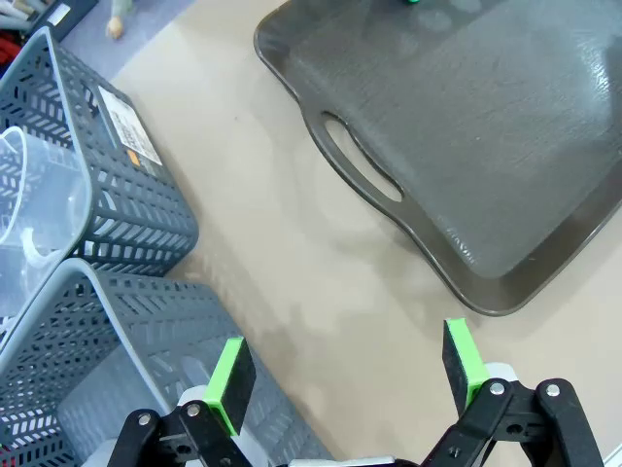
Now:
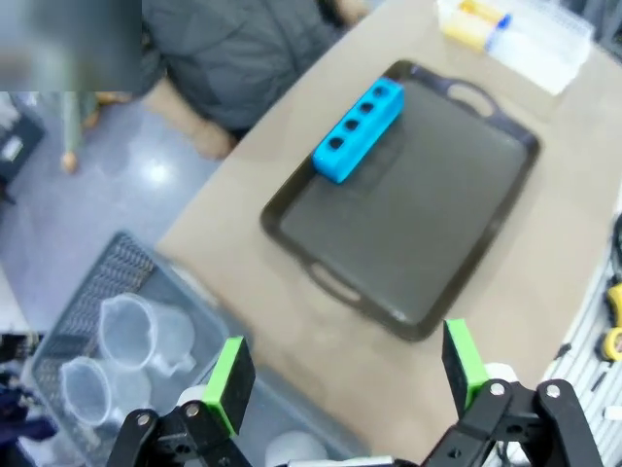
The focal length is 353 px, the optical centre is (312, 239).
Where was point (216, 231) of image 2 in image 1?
[193, 55]
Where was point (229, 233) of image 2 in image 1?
[211, 58]
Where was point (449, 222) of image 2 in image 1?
[583, 115]
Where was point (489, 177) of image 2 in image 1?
out of view
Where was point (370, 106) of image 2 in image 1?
out of view
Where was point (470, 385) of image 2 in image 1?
on the gripper
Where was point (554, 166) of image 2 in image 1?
out of view
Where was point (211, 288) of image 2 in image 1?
[161, 139]
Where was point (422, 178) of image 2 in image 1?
[545, 36]
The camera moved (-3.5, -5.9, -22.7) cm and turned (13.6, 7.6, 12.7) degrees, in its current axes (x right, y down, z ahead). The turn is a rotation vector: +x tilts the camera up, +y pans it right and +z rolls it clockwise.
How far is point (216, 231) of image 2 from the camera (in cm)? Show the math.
Match in image 1: (193, 55)
Lens distortion: too large to triangulate
Estimated depth ≈ 53.5 cm
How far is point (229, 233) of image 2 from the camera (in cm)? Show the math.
Match in image 1: (211, 58)
Lens distortion: too large to triangulate
Estimated depth ≈ 53.1 cm
